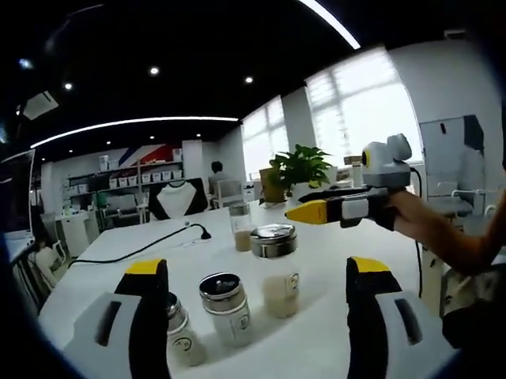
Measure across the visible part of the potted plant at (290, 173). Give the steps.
True span ≈ 34.6 cm
Endpoints: (273, 181), (324, 160)
Apparent span = sqrt((324 - 273)^2 + (181 - 160)^2) = 55 px
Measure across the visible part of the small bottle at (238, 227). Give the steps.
True span ≈ 5.6 cm
Endpoints: (231, 229), (252, 225)
Apparent span = sqrt((252 - 231)^2 + (229 - 225)^2) = 21 px
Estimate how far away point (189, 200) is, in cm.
114.7
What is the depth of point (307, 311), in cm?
17.0
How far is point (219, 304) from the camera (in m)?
0.118
